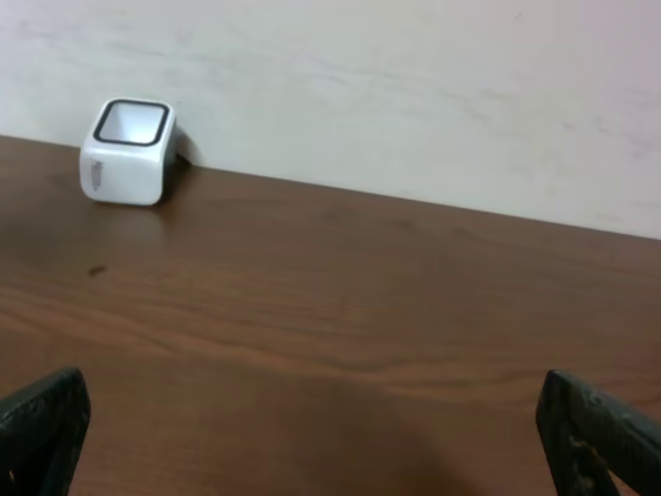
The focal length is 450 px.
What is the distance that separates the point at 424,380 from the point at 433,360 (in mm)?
25

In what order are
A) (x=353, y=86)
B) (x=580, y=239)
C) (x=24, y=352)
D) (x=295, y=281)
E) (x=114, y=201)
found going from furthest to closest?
(x=580, y=239) > (x=353, y=86) > (x=114, y=201) > (x=295, y=281) > (x=24, y=352)

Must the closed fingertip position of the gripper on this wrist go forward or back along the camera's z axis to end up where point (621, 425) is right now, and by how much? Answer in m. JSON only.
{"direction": "back", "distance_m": 0.019}

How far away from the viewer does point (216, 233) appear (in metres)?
0.457

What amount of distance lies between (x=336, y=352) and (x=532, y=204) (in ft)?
1.267

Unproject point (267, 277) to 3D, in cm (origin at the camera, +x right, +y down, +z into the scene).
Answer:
(-5.8, 2.7, 40.9)

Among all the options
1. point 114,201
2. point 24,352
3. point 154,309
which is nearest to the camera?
point 24,352

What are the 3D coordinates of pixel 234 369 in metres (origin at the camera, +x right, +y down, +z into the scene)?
(-0.068, 0.086, 0.311)

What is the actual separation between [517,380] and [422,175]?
306 millimetres

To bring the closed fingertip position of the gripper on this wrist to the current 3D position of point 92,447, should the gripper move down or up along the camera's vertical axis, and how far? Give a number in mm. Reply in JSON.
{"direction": "down", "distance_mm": 79}

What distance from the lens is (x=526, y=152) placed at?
560mm

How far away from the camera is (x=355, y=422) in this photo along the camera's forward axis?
291 millimetres

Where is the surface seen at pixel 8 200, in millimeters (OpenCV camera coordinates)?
(-338, -50, 449)

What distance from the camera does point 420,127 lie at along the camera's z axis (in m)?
0.551

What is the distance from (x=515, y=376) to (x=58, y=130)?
0.618 m

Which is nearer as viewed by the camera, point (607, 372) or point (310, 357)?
point (310, 357)

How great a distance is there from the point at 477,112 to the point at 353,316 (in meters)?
0.310

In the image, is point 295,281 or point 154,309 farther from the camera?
point 295,281

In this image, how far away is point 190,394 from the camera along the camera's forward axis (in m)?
0.288

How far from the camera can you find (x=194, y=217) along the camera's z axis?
0.480 meters

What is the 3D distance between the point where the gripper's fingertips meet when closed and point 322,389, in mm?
224

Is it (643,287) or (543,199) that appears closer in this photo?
(643,287)

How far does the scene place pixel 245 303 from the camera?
37.4cm

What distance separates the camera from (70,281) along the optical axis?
360 millimetres

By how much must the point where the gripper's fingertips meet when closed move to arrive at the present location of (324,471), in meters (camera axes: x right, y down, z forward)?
(0.001, 0.096, 0.164)

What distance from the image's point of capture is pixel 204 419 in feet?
0.900

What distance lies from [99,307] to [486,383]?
0.992 ft
